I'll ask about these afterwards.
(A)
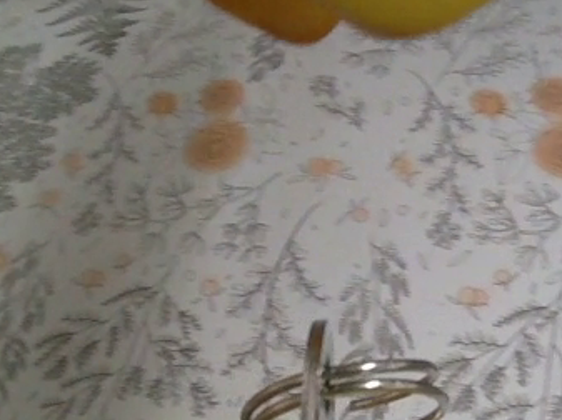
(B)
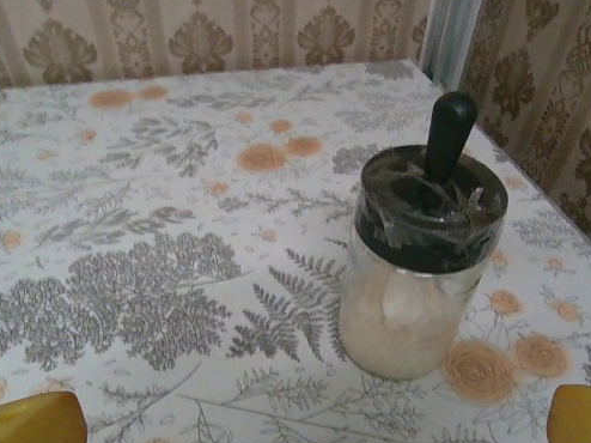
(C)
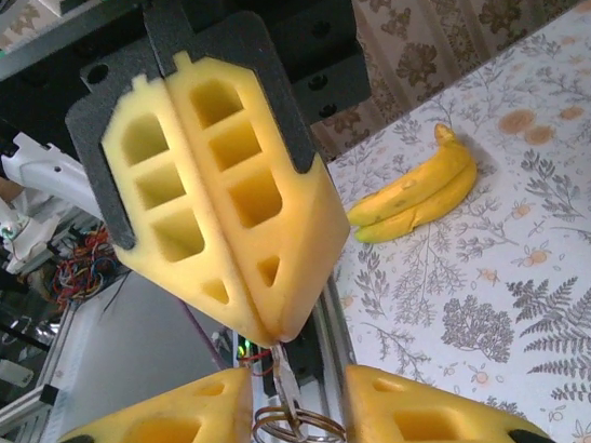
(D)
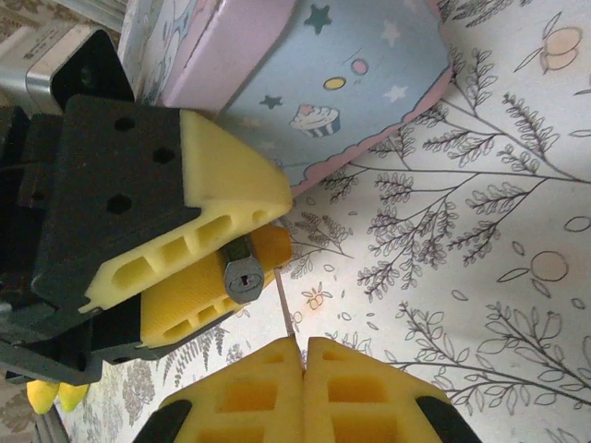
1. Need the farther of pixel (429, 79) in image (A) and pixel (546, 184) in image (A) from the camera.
Pixel (429, 79) in image (A) is farther.
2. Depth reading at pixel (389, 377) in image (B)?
I'd say 245 mm.
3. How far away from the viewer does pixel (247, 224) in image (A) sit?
363 mm, roughly.
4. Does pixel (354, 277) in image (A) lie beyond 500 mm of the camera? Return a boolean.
False
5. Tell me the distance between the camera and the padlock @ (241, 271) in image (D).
Its depth is about 114 mm.
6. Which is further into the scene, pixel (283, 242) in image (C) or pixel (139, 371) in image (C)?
Pixel (139, 371) in image (C) is the farther one.
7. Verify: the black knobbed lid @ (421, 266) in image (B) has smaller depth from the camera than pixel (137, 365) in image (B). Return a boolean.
True
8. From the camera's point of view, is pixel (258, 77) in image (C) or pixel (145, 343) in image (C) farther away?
Pixel (145, 343) in image (C) is the farther one.
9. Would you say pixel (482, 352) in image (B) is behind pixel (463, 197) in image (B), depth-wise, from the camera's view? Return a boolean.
True
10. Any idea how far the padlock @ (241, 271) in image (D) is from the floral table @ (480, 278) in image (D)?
Estimated: 77 mm.
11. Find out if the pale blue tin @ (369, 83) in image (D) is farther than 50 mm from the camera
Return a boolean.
True
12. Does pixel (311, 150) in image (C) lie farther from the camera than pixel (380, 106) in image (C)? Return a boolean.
False
